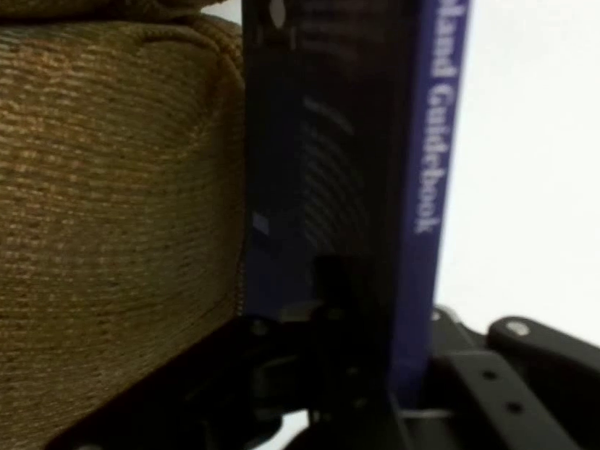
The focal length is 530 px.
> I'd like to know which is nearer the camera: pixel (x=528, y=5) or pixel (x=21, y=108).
Pixel (x=21, y=108)
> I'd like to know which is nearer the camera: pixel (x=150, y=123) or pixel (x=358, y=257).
Pixel (x=358, y=257)
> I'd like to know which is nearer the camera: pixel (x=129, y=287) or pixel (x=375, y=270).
Pixel (x=375, y=270)
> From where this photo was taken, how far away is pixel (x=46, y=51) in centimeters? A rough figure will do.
About 16 cm
